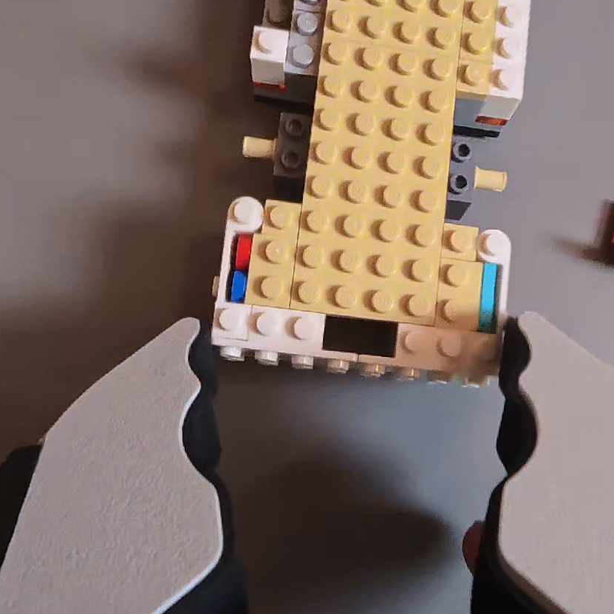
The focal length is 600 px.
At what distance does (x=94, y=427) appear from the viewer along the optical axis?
0.313ft

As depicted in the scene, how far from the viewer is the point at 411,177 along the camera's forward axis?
0.14 meters

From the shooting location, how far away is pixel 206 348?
0.12 metres

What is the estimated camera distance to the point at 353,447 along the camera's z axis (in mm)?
151

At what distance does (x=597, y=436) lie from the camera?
3.37 inches

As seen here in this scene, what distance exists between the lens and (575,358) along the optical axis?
10.4 centimetres

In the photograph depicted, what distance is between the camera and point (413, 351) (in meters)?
0.13

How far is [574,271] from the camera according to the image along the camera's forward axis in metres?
0.15
